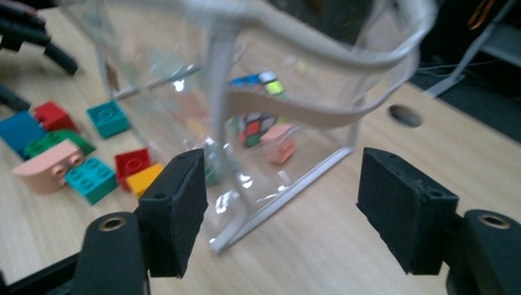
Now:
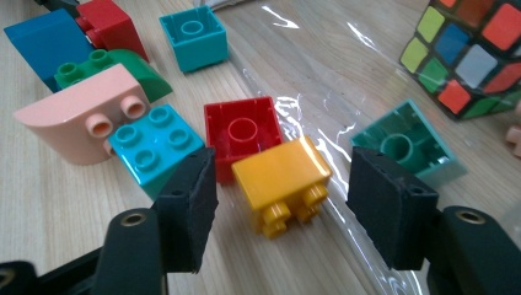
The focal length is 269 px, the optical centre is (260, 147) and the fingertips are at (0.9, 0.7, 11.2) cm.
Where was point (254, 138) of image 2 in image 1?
[140, 167]
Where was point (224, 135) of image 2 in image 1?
[124, 168]
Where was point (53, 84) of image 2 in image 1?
[22, 153]
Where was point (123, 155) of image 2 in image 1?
[73, 183]
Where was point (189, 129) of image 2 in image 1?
[107, 167]
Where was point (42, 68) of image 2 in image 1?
[16, 145]
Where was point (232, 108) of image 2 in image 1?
[128, 154]
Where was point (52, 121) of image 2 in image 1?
[33, 171]
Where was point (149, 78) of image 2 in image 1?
[84, 143]
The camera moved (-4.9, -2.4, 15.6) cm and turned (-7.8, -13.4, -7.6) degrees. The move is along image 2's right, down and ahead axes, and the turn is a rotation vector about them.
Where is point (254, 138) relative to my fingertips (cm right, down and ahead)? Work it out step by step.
Match in image 1: (140, 167)
Lens distortion: small
With the camera's turn undone = (140, 167) rotated by (7.8, 13.4, 7.6) degrees = (210, 119)
Shift in x = 210 - 254 = -44 px
Pixels from centre = 210 - 260 = -50 px
Depth = (focal length * move right - pixels from centre * move ahead) / shift = (269 * (-4.9) - (-50) * 15.6) / (-44) = (-1318.1 - (-780)) / (-44) = -538.1 / (-44) = 12.2 cm
Right of the camera = (x - centre x) * depth / focal length = (254 - 260) * 12.2 / 269 = -0.3 cm
Down from the camera = (y - centre y) * depth / focal length = (138 - 147) * 12.2 / 269 = -0.4 cm
Offset = (right, down, depth) - fingertips = (-0.3, -0.4, 12.2) - (0.9, 0.7, 11.2) = (-1.2, -1.1, 1.0) cm
Between the fingers? maybe
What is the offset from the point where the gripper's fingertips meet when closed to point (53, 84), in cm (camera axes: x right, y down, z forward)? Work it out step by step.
Match in image 1: (22, 153)
Lens distortion: small
With the camera's turn undone = (22, 153) rotated by (7.8, 13.4, 7.6) degrees = (117, 95)
Shift in x = 117 - 53 = 64 px
Pixels from centre = 117 - 260 = -143 px
Depth = (focal length * move right - pixels from centre * move ahead) / shift = (269 * (-4.9) - (-143) * 15.6) / 64 = (-1318.1 - (-2230.8)) / 64 = 912.7 / 64 = 14.3 cm
Right of the camera ~ -11.2 cm
Down from the camera ~ -3.4 cm
Offset = (right, down, depth) - fingertips = (-11.2, -3.4, 14.3) - (0.9, 0.7, 11.2) = (-12.1, -4.1, 3.1) cm
Between the fingers? no
